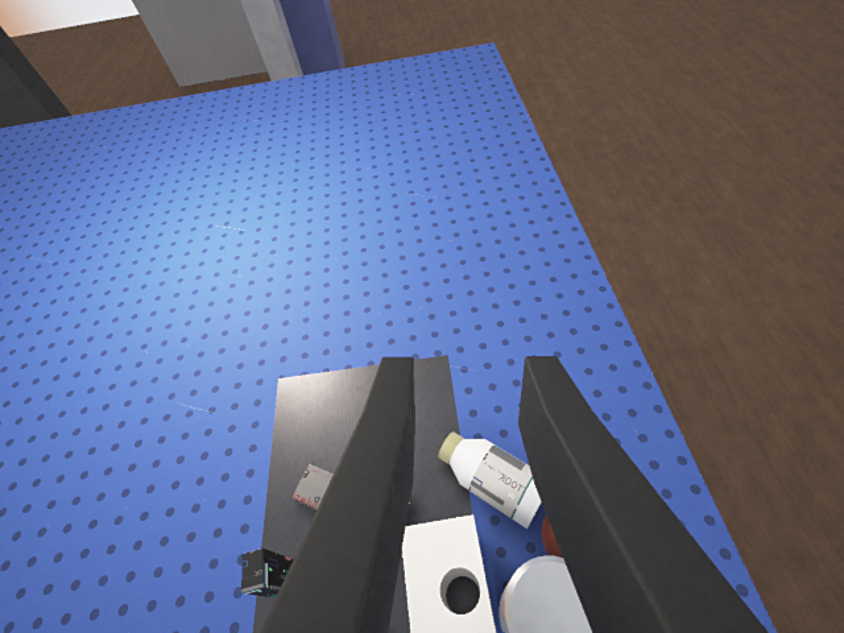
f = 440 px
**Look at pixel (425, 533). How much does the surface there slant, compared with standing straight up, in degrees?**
90

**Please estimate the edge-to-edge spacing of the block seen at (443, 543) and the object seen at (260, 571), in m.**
0.103

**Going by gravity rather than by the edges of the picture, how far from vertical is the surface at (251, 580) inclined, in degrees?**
89

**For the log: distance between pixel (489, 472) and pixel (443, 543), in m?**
0.079

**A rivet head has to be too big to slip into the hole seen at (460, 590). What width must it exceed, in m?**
0.031

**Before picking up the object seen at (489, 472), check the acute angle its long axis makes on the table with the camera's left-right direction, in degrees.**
35

